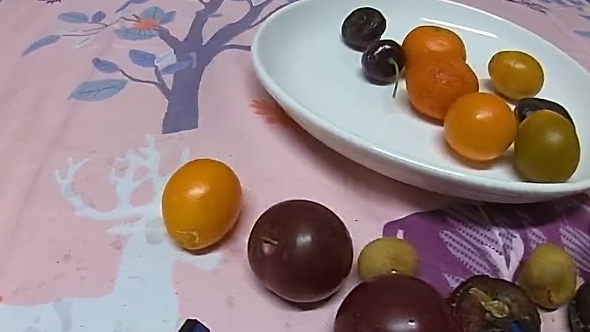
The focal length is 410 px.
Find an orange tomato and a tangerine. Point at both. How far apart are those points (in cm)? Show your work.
Orange tomato: at (202, 195), depth ≈ 15.8 cm
Tangerine: at (478, 125), depth ≈ 19.8 cm
Difference across the image ≈ 12.9 cm
Depth difference = 19.8 − 15.8 = 4.0 cm
Distance = √(difference across the image² + depth difference²) = √(12.9² + 4.0²) = 13.5 cm
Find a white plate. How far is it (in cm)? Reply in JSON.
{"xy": [311, 73], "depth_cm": 26.3}
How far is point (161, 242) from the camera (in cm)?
17.0
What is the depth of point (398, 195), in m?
0.204
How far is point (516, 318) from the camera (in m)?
0.143
